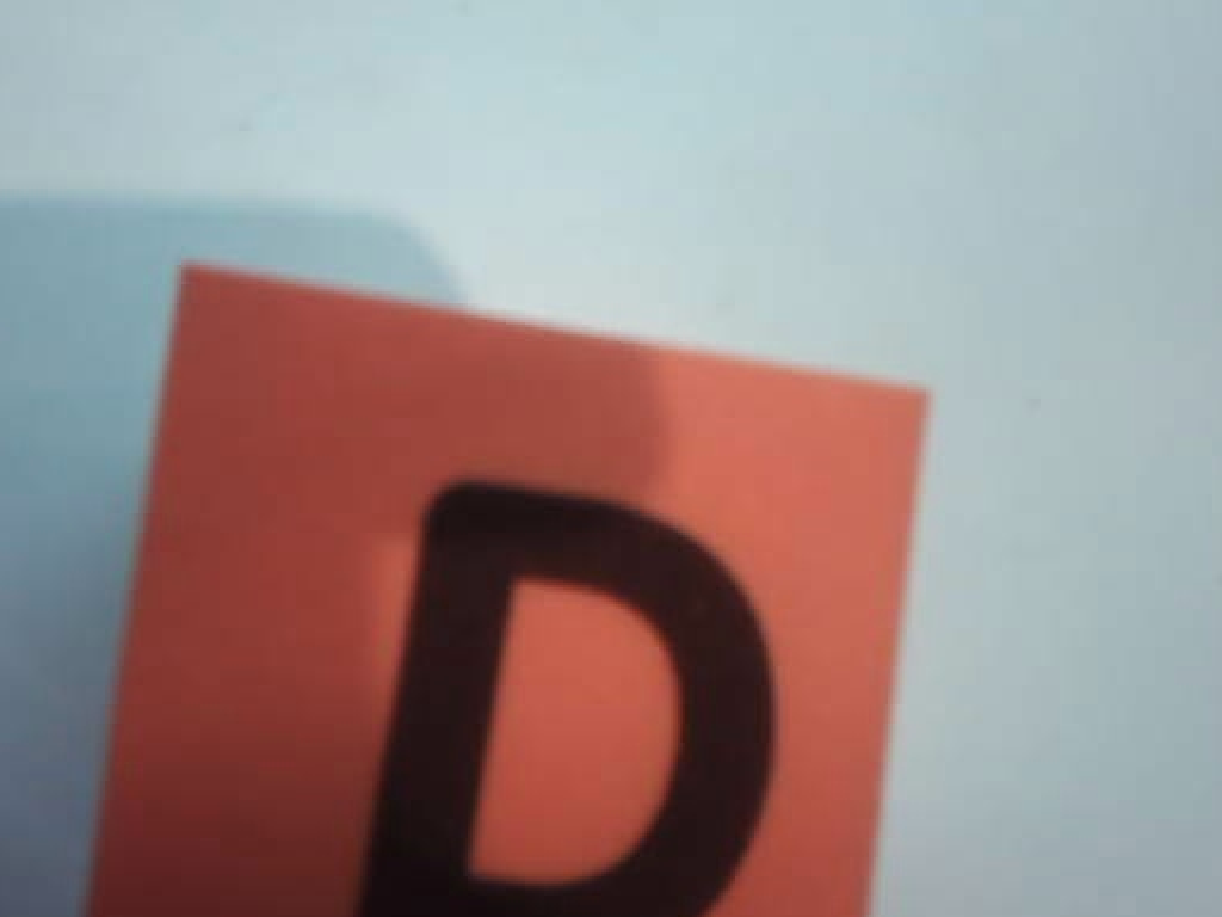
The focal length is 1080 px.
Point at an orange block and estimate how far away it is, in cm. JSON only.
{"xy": [502, 731], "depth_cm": 6.8}
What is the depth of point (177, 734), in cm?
6.5
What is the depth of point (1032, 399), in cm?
13.2
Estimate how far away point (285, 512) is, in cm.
6.6
